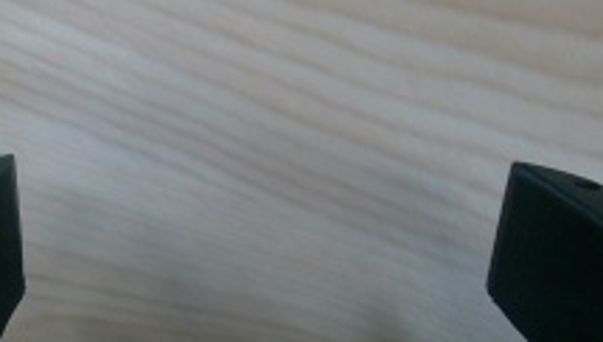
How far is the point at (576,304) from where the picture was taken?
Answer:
Roughly 0.085 meters.
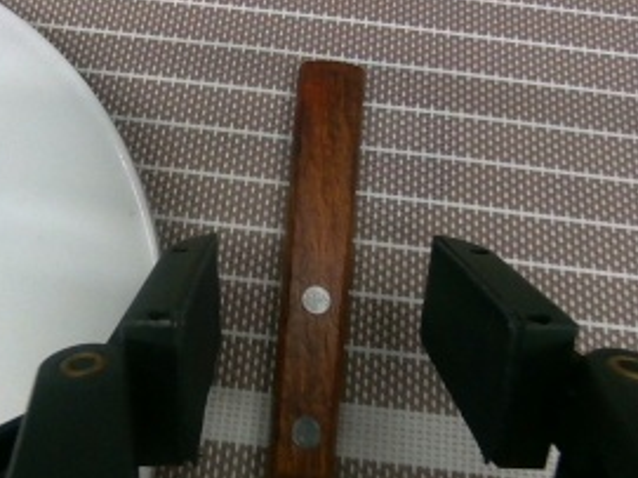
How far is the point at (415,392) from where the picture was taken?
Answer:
Roughly 0.115 meters.
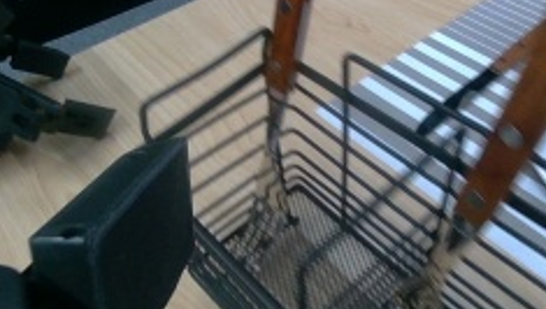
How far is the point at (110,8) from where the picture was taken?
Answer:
Roughly 1.328 meters.
